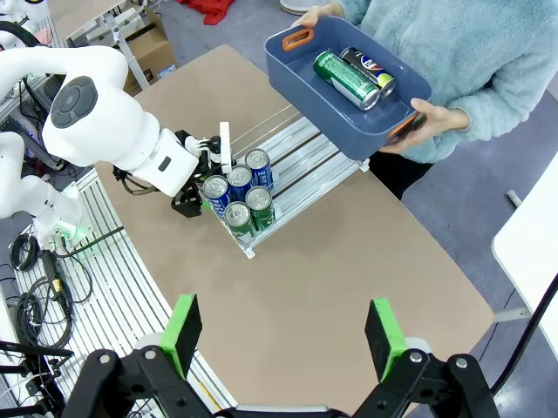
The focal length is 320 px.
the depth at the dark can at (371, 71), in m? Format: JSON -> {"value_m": 0.534}
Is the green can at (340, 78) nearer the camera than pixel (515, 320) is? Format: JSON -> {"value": true}
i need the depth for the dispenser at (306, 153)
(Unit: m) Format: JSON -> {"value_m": 0.801}
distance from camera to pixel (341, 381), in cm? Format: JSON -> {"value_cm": 60.5}
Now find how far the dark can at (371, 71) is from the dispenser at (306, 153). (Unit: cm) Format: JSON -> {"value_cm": 30.7}
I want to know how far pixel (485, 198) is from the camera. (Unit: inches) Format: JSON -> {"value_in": 66.5}
